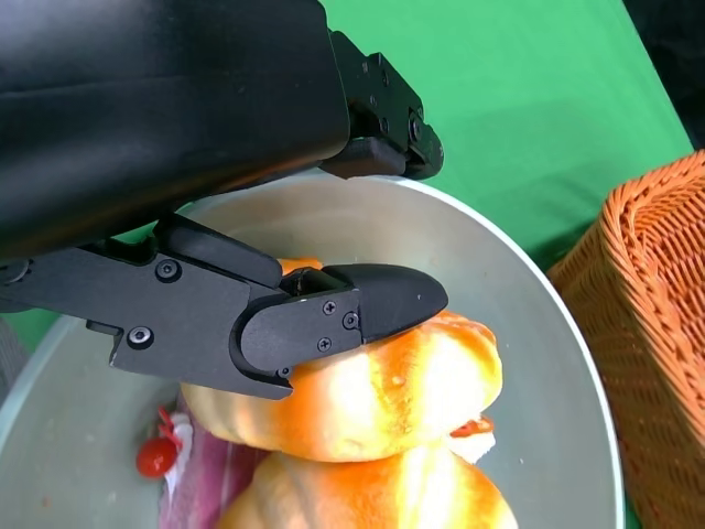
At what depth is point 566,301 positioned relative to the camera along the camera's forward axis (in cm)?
27.0

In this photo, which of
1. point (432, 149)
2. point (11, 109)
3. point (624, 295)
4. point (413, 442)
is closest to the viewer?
point (11, 109)

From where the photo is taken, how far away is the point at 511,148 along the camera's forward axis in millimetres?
319

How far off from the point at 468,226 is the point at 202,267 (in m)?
0.12

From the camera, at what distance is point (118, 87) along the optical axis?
60 mm

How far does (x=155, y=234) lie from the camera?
9.1 cm

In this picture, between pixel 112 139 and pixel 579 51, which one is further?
pixel 579 51

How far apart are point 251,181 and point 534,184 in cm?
28.4

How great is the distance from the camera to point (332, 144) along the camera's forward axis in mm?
93

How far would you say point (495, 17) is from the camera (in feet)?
1.15

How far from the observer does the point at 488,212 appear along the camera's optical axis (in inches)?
11.55

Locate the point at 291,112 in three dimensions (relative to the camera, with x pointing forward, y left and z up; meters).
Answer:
(0.083, 0.013, 0.029)

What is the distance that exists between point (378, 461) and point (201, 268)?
79 millimetres

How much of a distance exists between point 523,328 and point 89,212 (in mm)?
185

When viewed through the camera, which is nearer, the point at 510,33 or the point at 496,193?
the point at 496,193

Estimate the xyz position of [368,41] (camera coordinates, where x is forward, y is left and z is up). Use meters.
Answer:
(0.289, -0.005, 0.150)

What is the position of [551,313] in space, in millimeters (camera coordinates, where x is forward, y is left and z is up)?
(191, -85, -22)

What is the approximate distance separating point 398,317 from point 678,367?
0.16m

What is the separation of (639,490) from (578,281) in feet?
0.46

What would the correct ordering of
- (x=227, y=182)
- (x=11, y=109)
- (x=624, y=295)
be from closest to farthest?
(x=11, y=109) < (x=227, y=182) < (x=624, y=295)

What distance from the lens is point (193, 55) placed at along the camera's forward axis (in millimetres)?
68

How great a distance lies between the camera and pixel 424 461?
0.438ft

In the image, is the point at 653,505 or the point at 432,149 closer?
the point at 432,149
